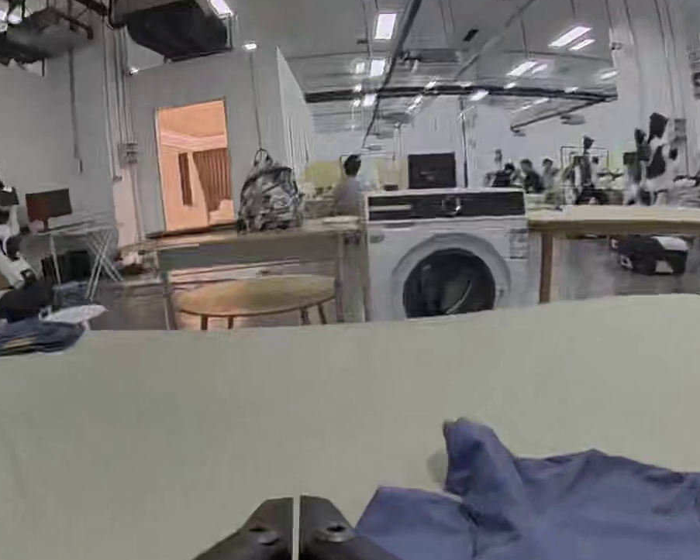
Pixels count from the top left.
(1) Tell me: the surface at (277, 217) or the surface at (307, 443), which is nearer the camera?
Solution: surface at (307, 443)
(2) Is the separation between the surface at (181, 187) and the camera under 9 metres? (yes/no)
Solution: yes
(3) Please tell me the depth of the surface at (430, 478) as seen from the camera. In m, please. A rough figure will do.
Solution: 0.5
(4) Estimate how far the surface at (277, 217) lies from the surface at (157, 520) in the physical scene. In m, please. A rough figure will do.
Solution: 1.4
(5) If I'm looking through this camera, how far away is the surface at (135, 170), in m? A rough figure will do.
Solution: 6.1
